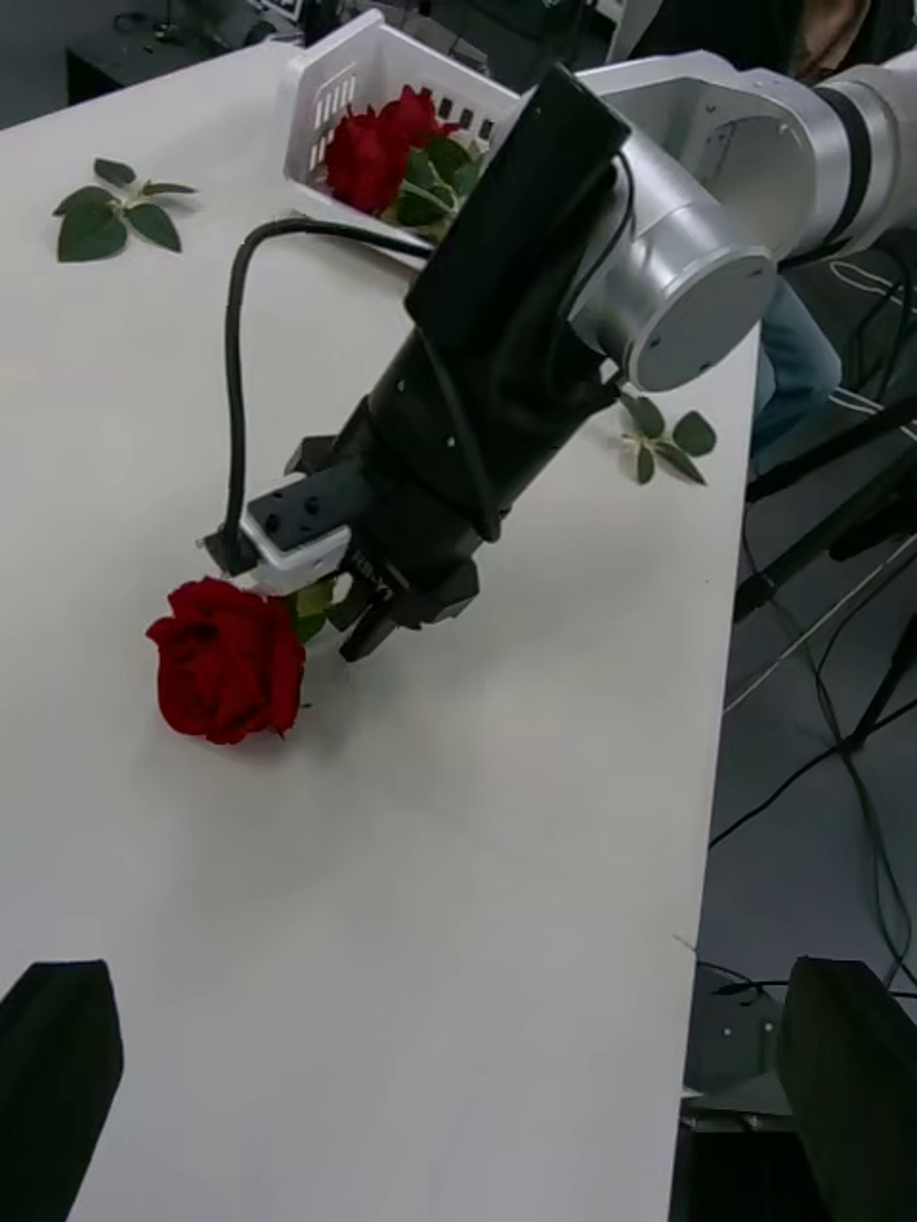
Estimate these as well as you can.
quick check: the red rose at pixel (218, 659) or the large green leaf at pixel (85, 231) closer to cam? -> The red rose.
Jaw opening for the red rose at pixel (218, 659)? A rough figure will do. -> 7 cm.
